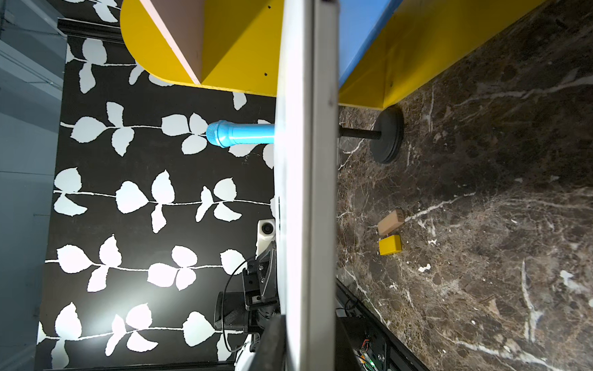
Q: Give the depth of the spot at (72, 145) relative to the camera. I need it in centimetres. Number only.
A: 76.0
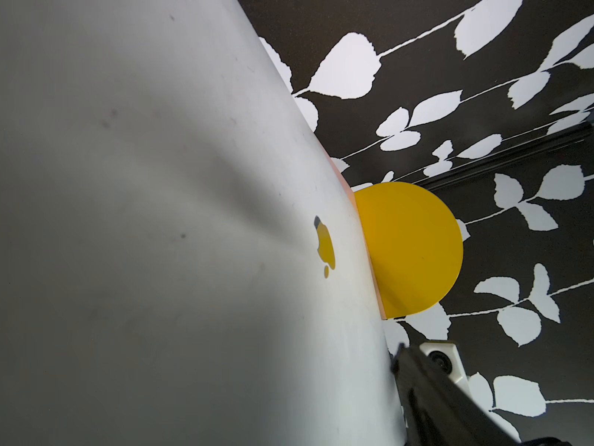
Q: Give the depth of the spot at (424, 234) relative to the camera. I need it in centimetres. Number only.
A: 36.4
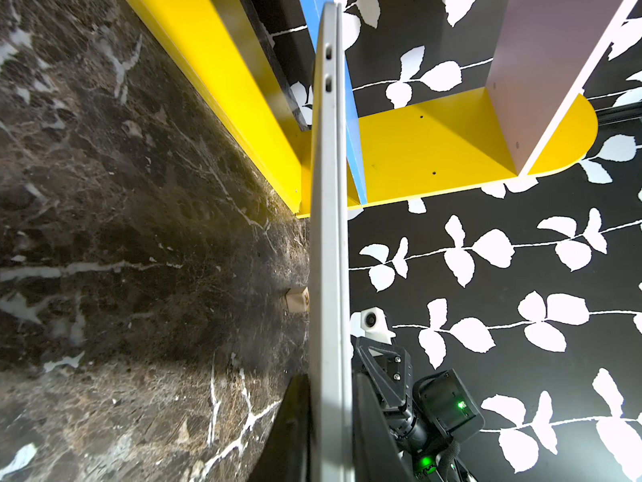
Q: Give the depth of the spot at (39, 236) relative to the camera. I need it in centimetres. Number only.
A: 14.5
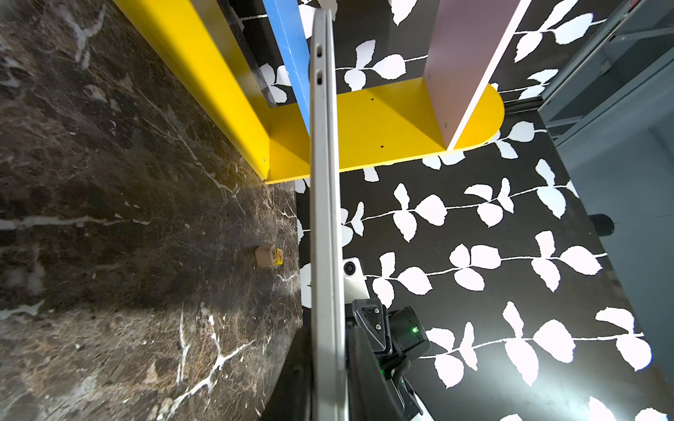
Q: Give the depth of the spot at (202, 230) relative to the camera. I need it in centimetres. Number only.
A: 29.5
